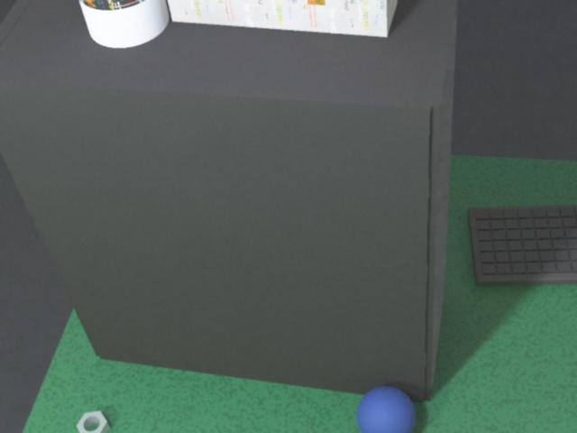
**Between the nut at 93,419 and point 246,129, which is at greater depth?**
The nut at 93,419

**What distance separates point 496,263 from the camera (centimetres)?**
116.4cm

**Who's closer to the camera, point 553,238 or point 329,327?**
Point 329,327

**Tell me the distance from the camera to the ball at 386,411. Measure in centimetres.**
97.9cm

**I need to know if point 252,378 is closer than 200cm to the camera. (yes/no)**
Yes

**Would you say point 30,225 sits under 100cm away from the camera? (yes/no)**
No

